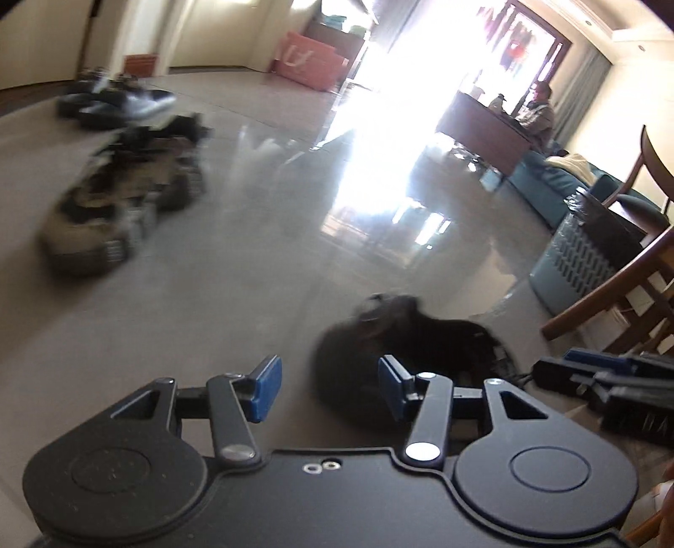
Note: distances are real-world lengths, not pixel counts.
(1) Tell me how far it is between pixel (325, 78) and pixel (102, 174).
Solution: 1540 mm
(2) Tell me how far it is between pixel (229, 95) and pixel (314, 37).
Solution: 1140 mm
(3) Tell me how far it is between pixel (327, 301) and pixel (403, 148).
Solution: 976 mm
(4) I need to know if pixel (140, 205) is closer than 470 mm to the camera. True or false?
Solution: true
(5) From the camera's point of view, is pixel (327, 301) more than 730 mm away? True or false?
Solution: false
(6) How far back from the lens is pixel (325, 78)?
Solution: 1372 mm
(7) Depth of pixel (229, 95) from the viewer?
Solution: 754 mm
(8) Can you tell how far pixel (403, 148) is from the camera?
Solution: 1089 mm
